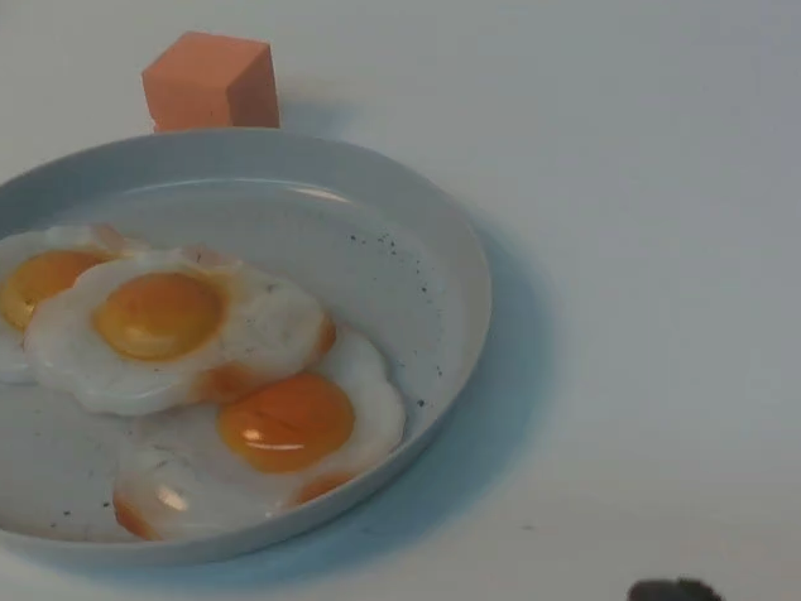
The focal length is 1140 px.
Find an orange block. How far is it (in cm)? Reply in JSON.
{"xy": [211, 80], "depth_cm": 39.8}
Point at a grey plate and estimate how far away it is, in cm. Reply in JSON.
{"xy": [301, 202], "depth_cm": 39.2}
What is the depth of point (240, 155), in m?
0.400
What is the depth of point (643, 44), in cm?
45.8
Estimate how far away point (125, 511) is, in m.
0.297
